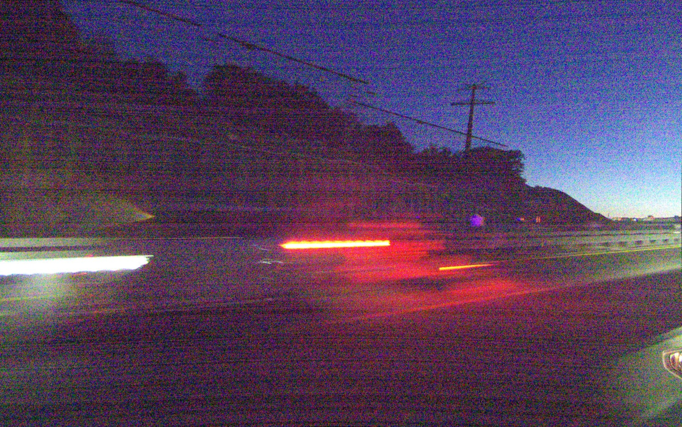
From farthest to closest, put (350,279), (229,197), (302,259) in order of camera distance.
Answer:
(229,197)
(350,279)
(302,259)

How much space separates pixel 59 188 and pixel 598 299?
163 feet

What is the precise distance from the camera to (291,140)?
75.1 metres

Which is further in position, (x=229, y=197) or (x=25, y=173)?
(x=229, y=197)

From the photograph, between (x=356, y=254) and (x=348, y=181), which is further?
(x=348, y=181)

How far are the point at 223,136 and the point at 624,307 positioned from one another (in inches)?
2426

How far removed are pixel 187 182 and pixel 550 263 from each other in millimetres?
45460

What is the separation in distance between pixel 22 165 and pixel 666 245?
56806 millimetres

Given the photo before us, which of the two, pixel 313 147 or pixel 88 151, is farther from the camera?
pixel 313 147

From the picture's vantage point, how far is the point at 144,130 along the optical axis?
46.2m

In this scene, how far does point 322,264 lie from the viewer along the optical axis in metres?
5.49

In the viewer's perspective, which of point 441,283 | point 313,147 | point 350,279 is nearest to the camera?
point 350,279

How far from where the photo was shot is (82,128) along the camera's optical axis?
4155 cm

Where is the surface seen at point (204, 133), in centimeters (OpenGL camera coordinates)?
(-1997, 1131, -5016)

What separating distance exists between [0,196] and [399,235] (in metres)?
48.1

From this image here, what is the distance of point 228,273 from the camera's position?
4839 millimetres

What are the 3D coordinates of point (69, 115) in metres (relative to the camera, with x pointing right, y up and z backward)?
(-33.26, 11.66, -42.40)

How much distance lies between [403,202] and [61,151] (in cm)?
5270

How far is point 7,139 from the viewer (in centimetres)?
3766

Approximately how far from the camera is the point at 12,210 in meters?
37.2

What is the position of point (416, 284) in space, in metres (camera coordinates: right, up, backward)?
(1.60, -1.43, -7.61)

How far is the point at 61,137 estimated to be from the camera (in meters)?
40.8

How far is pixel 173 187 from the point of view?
45.9m
